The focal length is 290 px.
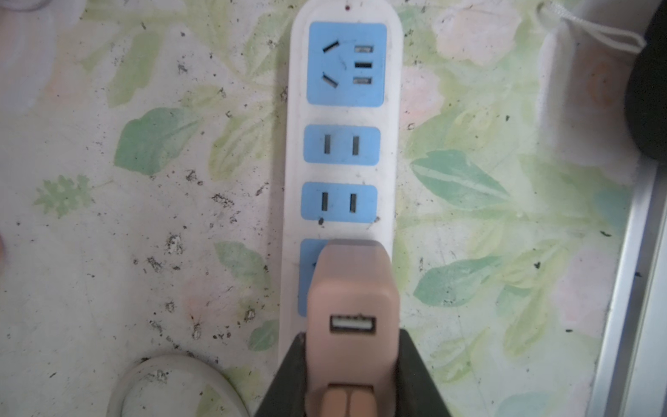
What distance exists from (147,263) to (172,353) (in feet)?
0.166

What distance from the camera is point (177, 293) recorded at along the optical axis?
173 millimetres

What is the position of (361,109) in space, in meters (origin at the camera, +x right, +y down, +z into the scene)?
(0.013, -0.041, 0.122)

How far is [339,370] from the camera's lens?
0.081 metres

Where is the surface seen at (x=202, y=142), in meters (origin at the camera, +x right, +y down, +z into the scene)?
(-0.072, -0.035, 0.161)

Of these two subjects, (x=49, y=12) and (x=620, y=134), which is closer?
(x=620, y=134)

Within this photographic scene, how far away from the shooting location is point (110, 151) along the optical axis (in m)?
0.167

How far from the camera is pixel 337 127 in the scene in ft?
0.408

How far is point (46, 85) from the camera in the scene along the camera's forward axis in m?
0.167

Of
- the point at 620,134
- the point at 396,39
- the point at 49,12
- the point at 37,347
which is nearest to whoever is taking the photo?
the point at 396,39

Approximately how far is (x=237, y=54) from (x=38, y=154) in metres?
0.127

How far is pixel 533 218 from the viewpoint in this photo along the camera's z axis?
148mm

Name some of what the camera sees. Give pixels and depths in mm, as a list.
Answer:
- power strip (342, 117): 123 mm
- pink plug (350, 285): 79 mm

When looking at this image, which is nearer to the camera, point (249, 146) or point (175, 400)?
point (249, 146)

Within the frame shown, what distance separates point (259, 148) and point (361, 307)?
10.9 centimetres

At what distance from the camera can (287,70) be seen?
0.152 m

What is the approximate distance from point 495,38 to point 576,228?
104mm

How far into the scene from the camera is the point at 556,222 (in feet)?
0.482
